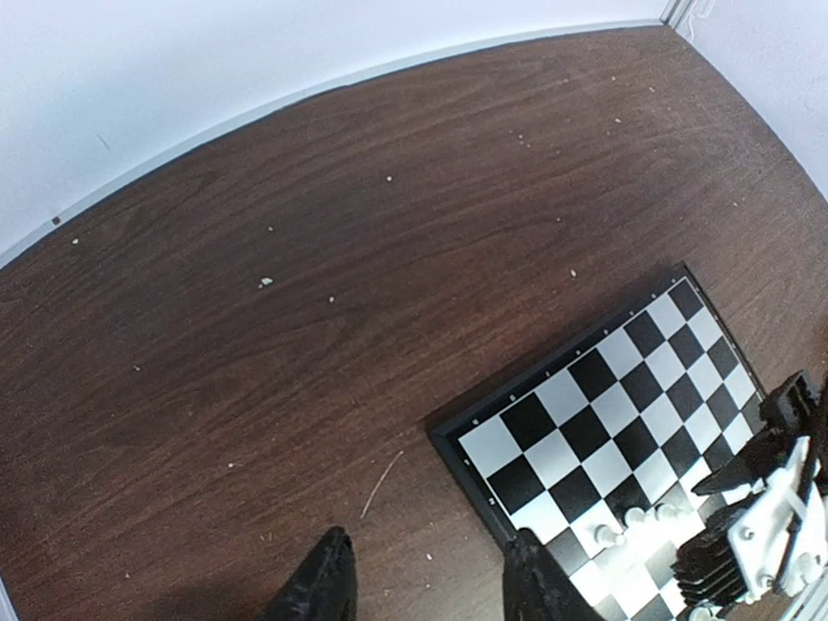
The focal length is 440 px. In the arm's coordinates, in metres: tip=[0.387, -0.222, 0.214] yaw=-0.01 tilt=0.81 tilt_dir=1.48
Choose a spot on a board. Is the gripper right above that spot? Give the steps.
Board: at (585, 404)
Spot straight below the gripper: (403, 510)
Gap right in the image ≈ 0.130 m
Gap up in the image ≈ 0.072 m
Image right, in the arm's axes = (cos(yaw), sin(yaw)) = (cos(-0.01), sin(-0.01)) = (1.000, -0.010)
Image up, in the arm's axes = (-sin(yaw), cos(yaw)) = (0.010, 1.000)
Move = gap right × image right + gap up × image up = 0.130 × (1.000, -0.010) + 0.072 × (0.010, 1.000) = (0.131, 0.071) m
Goal = tip + move = (0.387, -0.222) + (0.131, 0.071) = (0.518, -0.151) m
Length of the move = √(0.131² + 0.071²) = 0.149 m
Lined up (within 0.02 m)? 0.149 ≥ 0.02, so no
